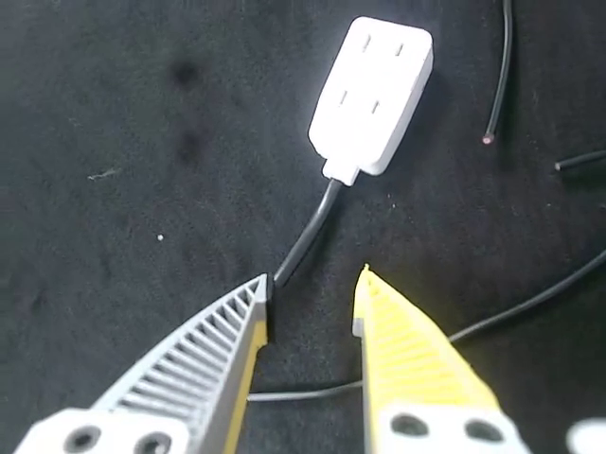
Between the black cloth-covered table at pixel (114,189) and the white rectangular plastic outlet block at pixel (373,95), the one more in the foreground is the white rectangular plastic outlet block.
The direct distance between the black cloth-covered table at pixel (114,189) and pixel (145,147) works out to 1 inch.
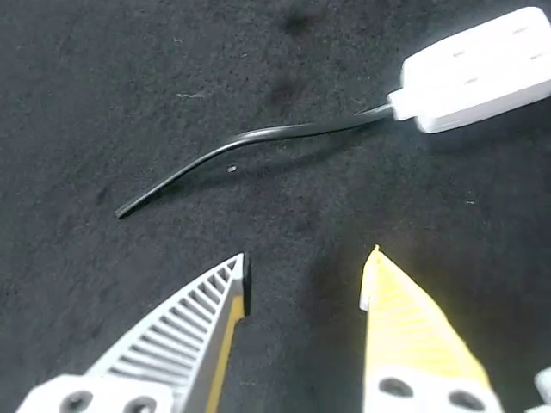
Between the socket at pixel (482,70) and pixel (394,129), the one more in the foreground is the socket at pixel (482,70).
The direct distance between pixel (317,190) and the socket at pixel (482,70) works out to 3 inches.
